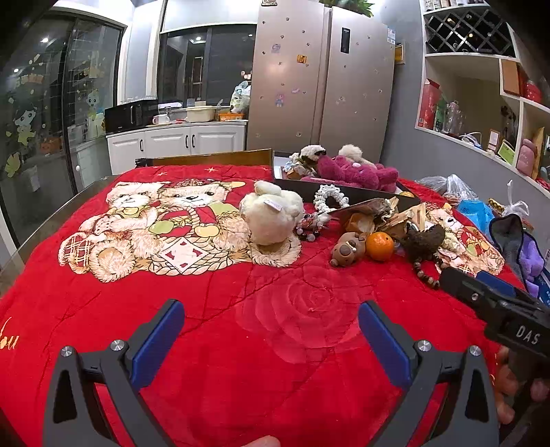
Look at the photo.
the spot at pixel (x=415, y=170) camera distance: 971 millimetres
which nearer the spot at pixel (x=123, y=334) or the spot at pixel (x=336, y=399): the spot at pixel (x=336, y=399)
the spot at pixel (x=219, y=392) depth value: 113 millimetres
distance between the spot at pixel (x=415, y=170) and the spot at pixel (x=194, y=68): 2114 millimetres
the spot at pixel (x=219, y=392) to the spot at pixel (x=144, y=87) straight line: 2425 millimetres
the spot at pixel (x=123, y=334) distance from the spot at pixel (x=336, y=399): 177 millimetres
